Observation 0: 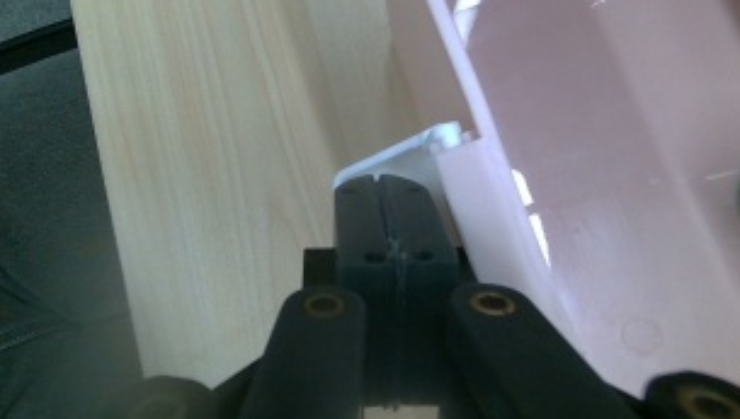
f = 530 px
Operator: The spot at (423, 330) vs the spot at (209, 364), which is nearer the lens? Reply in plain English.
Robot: When the spot at (423, 330) and the spot at (209, 364) are compared by distance to the camera, the closer is the spot at (423, 330).
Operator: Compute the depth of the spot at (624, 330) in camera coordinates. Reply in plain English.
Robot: From the viewpoint of this photo, the spot at (624, 330) is 20.0 cm away.
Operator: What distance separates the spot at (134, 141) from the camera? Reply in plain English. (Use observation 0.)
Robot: The range from the camera to the spot at (134, 141) is 22.4 cm.
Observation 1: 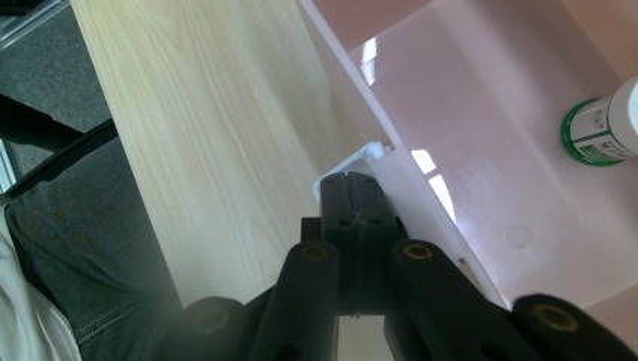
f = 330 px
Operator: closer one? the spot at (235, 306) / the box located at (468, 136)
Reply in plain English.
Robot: Of the spot at (235, 306) and the box located at (468, 136), nearest the camera position is the spot at (235, 306).
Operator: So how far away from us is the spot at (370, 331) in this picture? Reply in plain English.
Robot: The estimated depth of the spot at (370, 331) from the camera is 20.5 cm.
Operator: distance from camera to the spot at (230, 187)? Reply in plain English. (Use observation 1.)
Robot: As far as I can tell, the spot at (230, 187) is 22.7 cm from the camera.
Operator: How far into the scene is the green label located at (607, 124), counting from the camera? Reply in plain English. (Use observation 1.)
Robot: The picture puts the green label located at (607, 124) at a depth of 15.6 cm.
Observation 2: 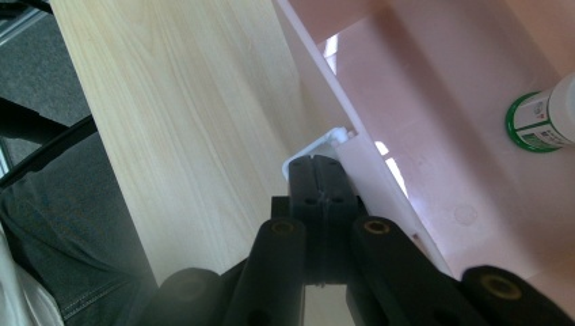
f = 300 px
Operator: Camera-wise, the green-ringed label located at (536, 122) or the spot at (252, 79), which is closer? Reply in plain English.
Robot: From the camera's viewpoint, the closer of the green-ringed label located at (536, 122) and the spot at (252, 79) is the green-ringed label located at (536, 122).
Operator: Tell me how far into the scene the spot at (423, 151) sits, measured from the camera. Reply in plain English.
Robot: The spot at (423, 151) lies at roughly 19.8 cm from the camera.
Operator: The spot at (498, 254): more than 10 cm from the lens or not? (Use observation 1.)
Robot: yes
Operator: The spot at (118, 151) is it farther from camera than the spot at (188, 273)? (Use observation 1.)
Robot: yes
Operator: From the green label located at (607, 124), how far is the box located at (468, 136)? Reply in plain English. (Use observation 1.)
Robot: Taking depth into account, the green label located at (607, 124) and the box located at (468, 136) are 6.4 cm apart.
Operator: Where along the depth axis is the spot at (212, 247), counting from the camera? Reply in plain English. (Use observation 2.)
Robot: From the lens, the spot at (212, 247) is about 22.0 cm away.
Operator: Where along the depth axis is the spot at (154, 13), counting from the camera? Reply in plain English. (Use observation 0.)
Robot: In camera coordinates, the spot at (154, 13) has a depth of 22.8 cm.
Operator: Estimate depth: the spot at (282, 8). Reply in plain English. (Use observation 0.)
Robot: Measured from the camera, the spot at (282, 8) is 22.3 cm away.
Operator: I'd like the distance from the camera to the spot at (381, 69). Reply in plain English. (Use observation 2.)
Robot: The picture puts the spot at (381, 69) at a depth of 20.6 cm.
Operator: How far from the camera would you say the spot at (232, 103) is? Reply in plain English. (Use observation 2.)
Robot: The camera is separated from the spot at (232, 103) by 22.5 cm.
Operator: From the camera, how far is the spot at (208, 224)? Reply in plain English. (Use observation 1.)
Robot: The picture puts the spot at (208, 224) at a depth of 22.8 cm.
